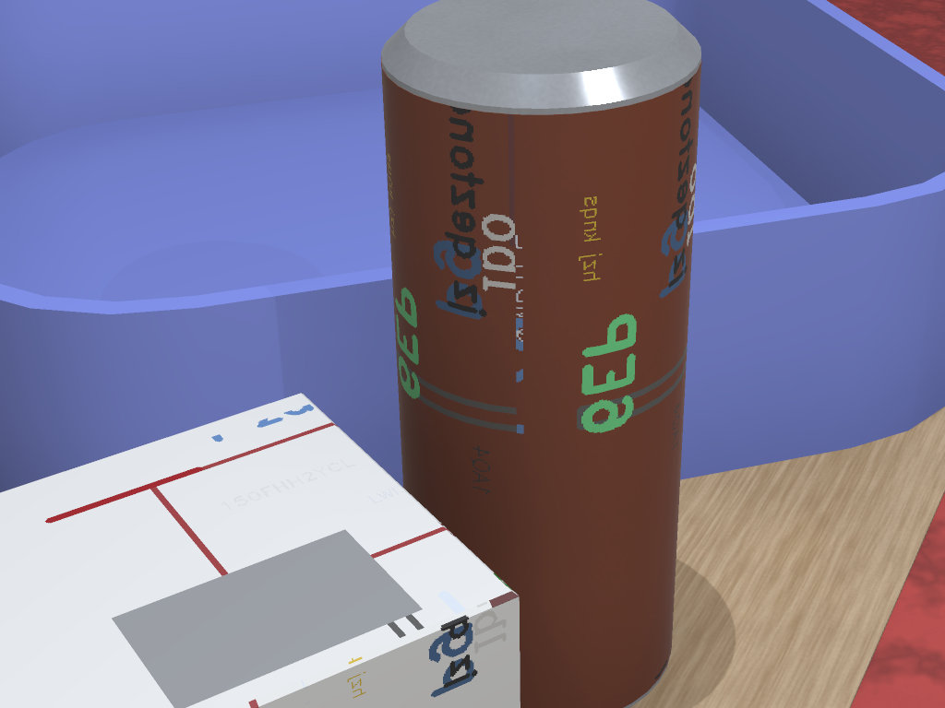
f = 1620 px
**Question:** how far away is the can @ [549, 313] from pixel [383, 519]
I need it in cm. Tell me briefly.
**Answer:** approx 4.4 cm

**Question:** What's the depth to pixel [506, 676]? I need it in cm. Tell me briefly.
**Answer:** Looks like 24.1 cm.

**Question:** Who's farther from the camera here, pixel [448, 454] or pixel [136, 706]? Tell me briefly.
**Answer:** Farther: pixel [448, 454]

